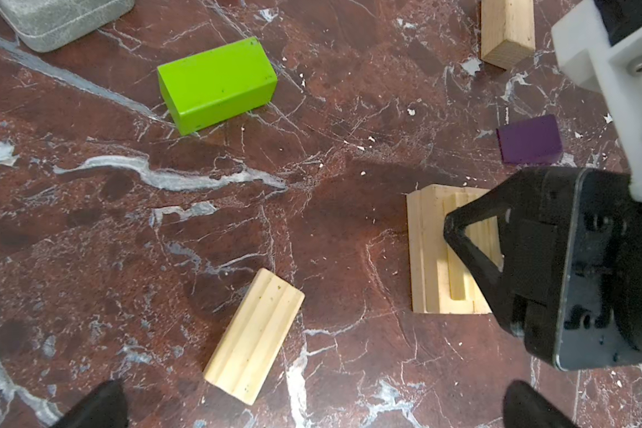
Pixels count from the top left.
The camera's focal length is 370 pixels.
Q: After rotating the image 360 degrees, does the lime-green block at (215, 84) appear to the left of the pale wood block at (448, 292)?
A: no
B: yes
A: B: yes
Q: Is the lime-green block at (215, 84) closest to the left or right edge of the photo?
A: left
B: right
A: A: left
Q: Suppose you trimmed away the right half of the picture. Would most of the purple block at (528, 140) remain?
A: no
B: yes
A: A: no
Q: After giving the photo a quarter turn to the right, is the gripper above or below the purple block at (528, 140)?
A: below
B: above
A: B: above
